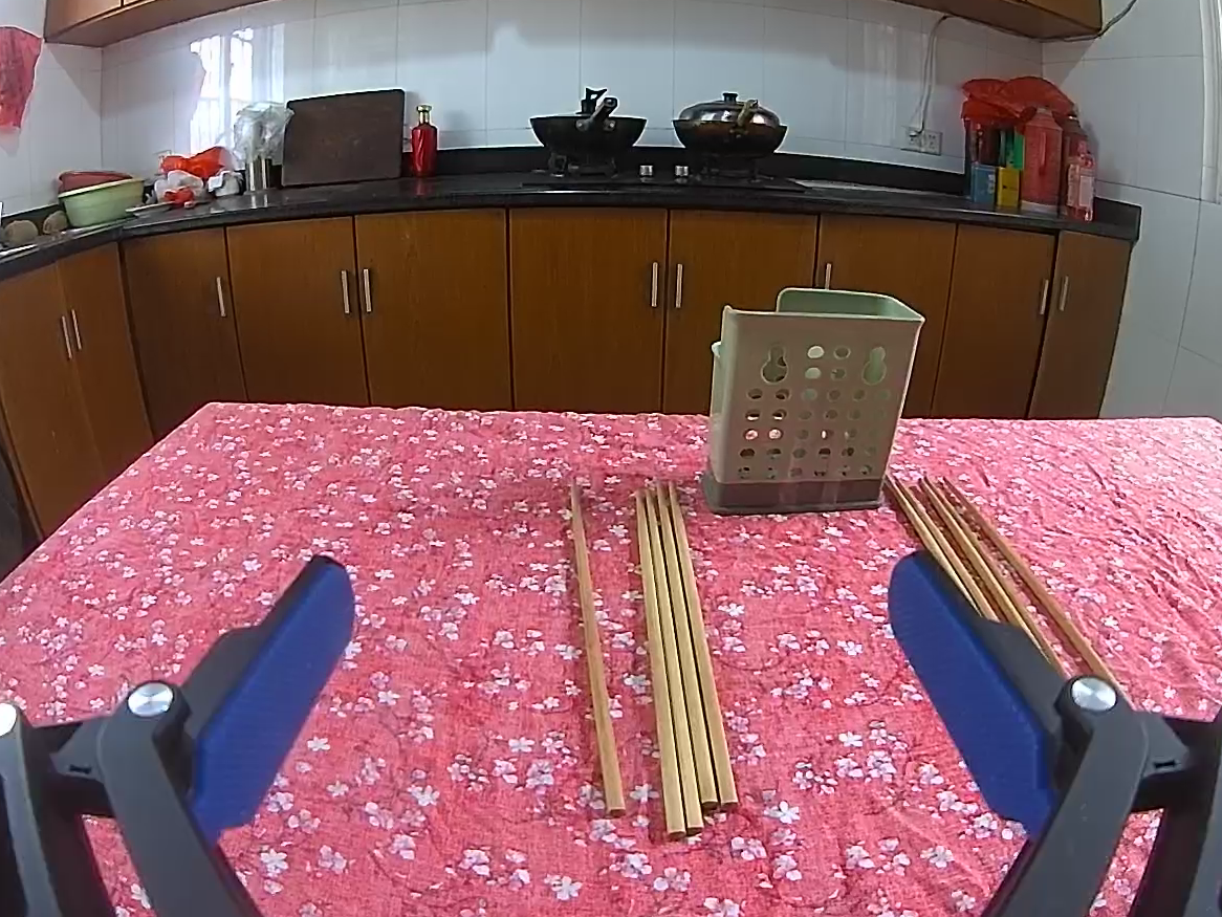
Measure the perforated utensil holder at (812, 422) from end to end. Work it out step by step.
Real size ≈ 15.7 cm
Edge pixels: (806, 511), (821, 289)
Size in the image = √((821 − 806)² + (511 − 289)²) = 223 px
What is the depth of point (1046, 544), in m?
0.38
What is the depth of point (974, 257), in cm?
158.1
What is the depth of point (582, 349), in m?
1.60
